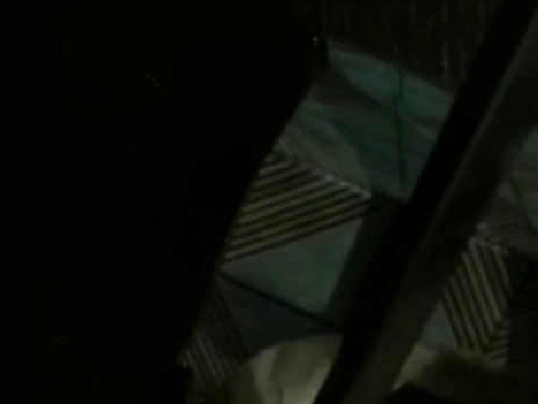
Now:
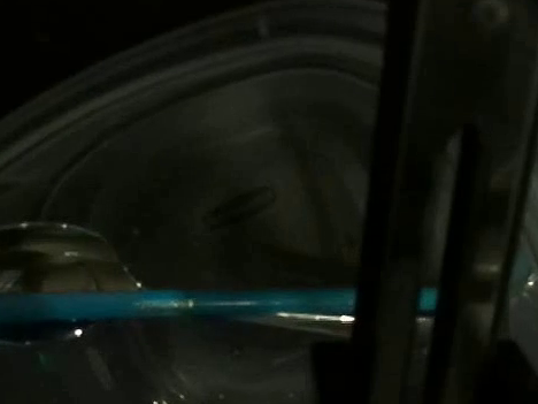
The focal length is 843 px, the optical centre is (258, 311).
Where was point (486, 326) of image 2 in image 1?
moved
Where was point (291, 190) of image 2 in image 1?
out of view
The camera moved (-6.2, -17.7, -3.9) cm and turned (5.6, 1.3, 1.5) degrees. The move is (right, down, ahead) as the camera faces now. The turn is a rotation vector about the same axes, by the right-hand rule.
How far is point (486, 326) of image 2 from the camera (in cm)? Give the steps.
Match in image 1: it moved, so can't triangulate
Depth ≈ 14.7 cm
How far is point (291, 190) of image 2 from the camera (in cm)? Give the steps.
Match in image 1: out of view, so can't triangulate
Depth ≈ 27.4 cm
